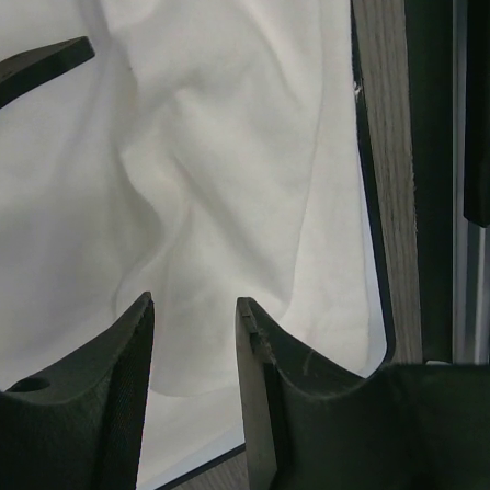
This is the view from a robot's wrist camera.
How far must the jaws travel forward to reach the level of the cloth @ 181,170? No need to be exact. 3 cm
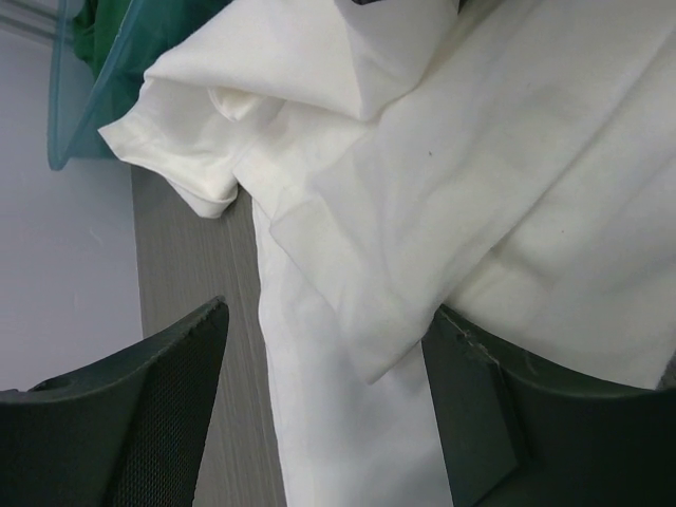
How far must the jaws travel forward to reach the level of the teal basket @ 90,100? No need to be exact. 18 cm
